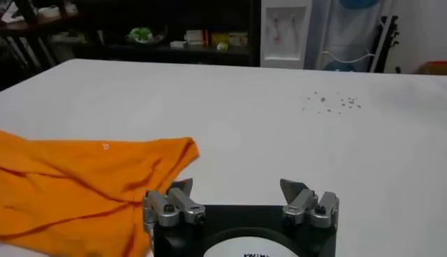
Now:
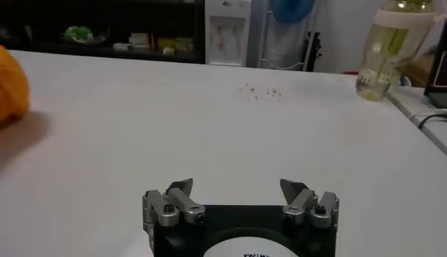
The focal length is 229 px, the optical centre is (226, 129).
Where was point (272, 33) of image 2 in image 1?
[336, 21]
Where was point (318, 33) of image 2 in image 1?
[396, 17]
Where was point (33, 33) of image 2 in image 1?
[104, 37]
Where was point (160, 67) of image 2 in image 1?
[216, 72]
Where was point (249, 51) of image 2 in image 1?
[309, 43]
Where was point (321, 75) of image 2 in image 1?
[410, 77]
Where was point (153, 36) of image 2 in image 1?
[207, 32]
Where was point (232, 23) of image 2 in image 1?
[291, 14]
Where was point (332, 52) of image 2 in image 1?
[413, 39]
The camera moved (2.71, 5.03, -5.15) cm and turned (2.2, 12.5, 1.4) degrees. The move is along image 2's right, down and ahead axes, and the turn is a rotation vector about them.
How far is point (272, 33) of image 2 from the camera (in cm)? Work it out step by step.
Match in image 1: (336, 21)
Lens distortion: small
Corrected for the turn = (336, 21) rotated by (-2.2, -12.5, -1.4) degrees = (276, 37)
Parallax in x = 276 - 272 = 4 px, too small to triangulate
Estimated depth ≈ 186.3 cm
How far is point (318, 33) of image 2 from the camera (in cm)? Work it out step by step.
Match in image 1: (396, 17)
Lens distortion: small
Corrected for the turn = (396, 17) rotated by (-2.2, -12.5, -1.4) degrees = (324, 37)
Parallax in x = 324 - 318 = 6 px, too small to triangulate
Estimated depth ≈ 175.0 cm
